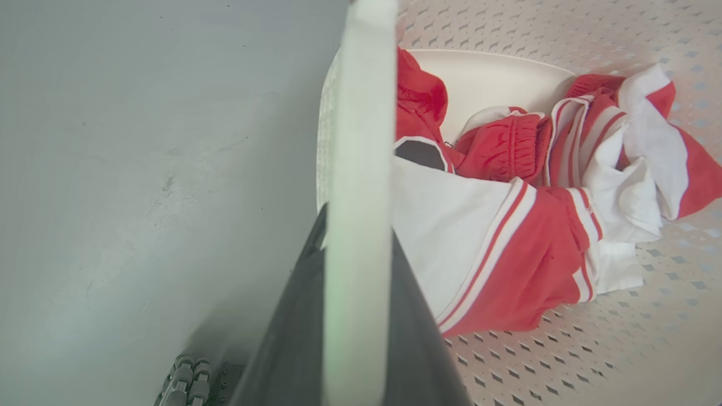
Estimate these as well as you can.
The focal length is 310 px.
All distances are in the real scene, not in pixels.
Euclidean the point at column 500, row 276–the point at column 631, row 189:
115 mm.
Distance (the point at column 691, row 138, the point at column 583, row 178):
76 mm.
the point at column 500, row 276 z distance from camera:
200 mm.
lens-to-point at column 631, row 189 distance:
211 mm.
